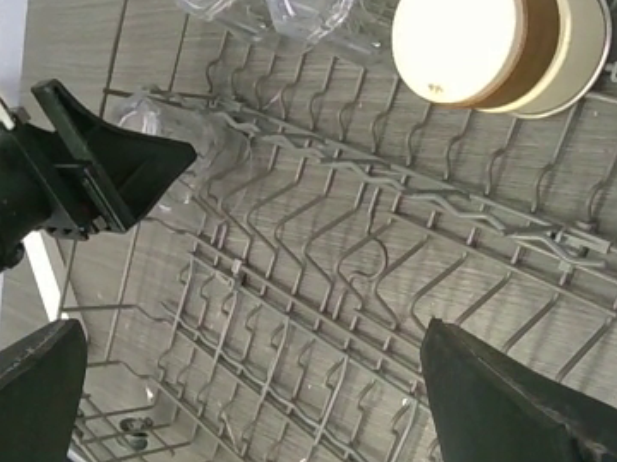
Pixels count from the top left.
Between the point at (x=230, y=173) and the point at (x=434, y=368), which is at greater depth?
the point at (x=230, y=173)
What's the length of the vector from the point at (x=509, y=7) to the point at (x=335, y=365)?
around 264 millimetres
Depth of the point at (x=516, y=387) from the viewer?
around 103 millimetres
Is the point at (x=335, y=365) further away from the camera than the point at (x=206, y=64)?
no
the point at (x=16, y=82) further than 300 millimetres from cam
yes
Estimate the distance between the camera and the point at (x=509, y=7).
around 293 millimetres
